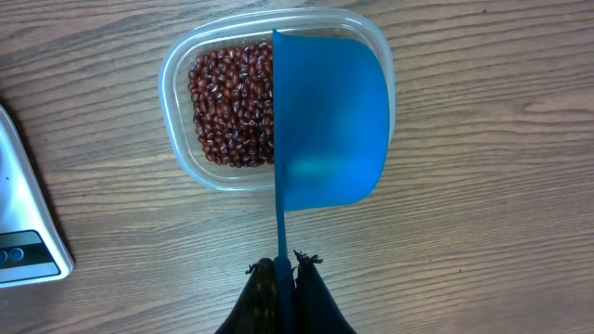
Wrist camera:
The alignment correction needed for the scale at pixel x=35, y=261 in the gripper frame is 10 inches to the left and 5 inches down.
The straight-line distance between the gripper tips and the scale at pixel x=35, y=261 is 12 inches.
